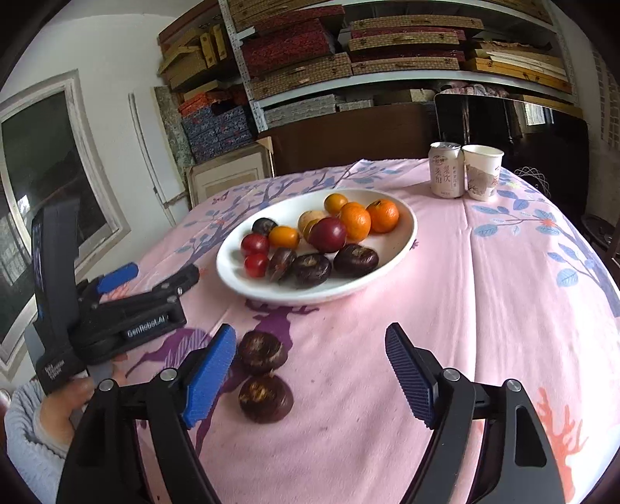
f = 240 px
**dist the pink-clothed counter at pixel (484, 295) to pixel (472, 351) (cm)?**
6.5 centimeters

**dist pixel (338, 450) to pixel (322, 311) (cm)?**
13.2 centimeters

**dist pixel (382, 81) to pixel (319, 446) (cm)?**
128.6 centimeters

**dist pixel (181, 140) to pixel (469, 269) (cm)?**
176.6 centimeters

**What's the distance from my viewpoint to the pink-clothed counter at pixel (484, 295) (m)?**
0.181 meters

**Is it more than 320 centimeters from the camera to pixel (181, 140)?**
no

